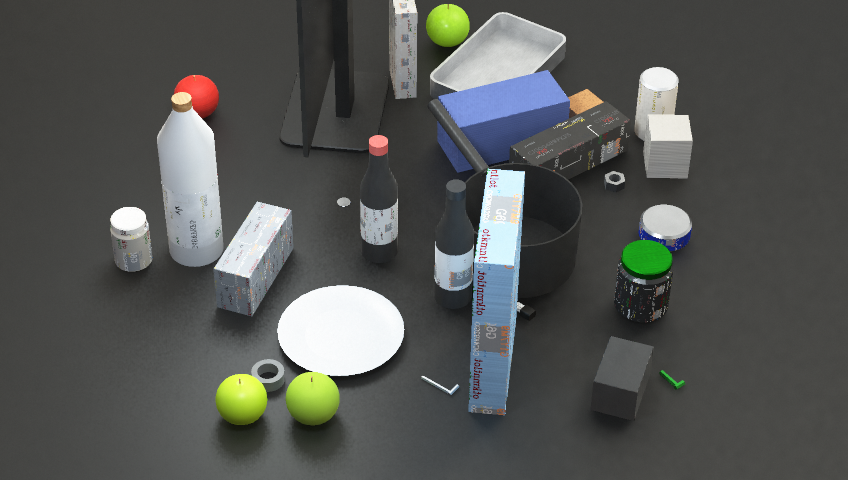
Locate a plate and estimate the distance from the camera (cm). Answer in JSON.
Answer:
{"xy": [340, 330], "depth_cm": 287.3}

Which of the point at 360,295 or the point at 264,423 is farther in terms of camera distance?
the point at 360,295

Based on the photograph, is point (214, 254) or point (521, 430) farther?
point (214, 254)

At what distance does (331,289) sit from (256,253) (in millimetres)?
136

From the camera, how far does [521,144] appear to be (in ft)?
10.21

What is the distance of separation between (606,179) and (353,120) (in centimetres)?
46.2

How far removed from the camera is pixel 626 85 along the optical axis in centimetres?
334.2

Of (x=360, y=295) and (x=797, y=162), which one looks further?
(x=797, y=162)

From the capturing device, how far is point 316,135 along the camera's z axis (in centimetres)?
321.4

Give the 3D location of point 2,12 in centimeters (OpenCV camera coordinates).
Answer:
(-79.6, -43.0, 348.9)

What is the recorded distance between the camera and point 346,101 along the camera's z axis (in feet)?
10.58

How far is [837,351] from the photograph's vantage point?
285.6cm

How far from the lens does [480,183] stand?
3.00 meters

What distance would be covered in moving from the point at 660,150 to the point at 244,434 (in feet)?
2.90

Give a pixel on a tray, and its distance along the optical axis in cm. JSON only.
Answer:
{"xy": [499, 55], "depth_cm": 340.0}

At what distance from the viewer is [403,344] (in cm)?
285.8

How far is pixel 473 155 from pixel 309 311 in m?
0.38

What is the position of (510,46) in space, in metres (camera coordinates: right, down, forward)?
(0.160, -0.358, 3.420)

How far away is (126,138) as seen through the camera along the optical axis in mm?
3219
